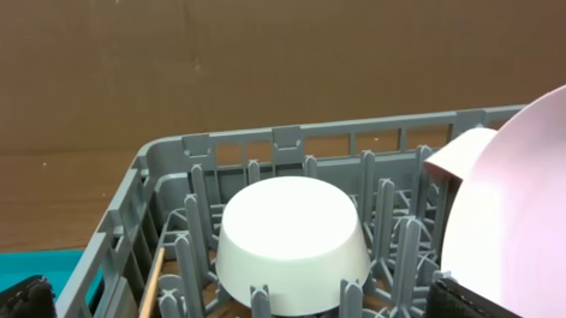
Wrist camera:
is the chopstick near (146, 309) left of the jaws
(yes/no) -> yes
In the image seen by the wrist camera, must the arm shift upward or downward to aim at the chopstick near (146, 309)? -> down
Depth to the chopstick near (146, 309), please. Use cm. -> 29.7 cm
